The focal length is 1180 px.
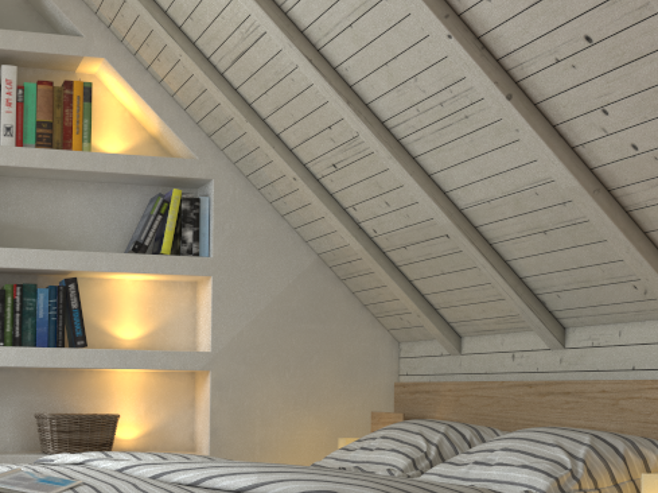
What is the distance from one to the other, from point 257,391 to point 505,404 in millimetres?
1041

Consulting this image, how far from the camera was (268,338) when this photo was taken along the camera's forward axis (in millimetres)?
4060

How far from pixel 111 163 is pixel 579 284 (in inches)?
66.3

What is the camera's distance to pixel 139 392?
4.08 m

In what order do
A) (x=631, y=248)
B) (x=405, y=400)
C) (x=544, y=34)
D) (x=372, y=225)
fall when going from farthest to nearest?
1. (x=405, y=400)
2. (x=372, y=225)
3. (x=631, y=248)
4. (x=544, y=34)

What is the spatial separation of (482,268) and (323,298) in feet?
3.41

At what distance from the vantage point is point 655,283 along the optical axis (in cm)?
265

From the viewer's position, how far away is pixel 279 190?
3.96 meters

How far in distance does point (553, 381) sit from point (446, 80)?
0.84 meters

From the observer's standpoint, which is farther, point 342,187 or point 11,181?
point 11,181

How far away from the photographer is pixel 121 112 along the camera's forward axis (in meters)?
4.18

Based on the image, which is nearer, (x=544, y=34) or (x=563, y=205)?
(x=544, y=34)

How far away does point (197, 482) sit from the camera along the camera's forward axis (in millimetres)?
2576

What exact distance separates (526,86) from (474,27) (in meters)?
0.16

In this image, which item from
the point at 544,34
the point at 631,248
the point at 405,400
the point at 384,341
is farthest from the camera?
the point at 384,341

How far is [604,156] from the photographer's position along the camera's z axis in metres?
2.52

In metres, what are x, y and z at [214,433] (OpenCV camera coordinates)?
(-0.39, 0.63, 3.95)

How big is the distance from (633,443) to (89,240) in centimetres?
218

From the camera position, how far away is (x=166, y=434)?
4099 millimetres

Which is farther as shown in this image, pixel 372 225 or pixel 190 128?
pixel 190 128

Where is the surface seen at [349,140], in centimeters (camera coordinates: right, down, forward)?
(5, -29, 332)

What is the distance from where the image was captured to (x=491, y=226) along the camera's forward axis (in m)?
3.09

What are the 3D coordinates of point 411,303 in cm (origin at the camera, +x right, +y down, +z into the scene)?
(25, 18, 375)
